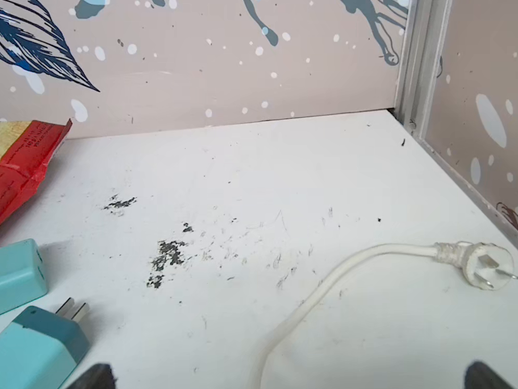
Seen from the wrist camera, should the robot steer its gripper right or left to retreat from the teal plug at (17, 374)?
right
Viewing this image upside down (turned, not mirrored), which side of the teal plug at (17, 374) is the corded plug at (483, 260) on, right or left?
left
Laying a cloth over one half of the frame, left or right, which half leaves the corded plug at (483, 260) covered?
right
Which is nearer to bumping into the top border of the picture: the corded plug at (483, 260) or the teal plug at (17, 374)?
the corded plug
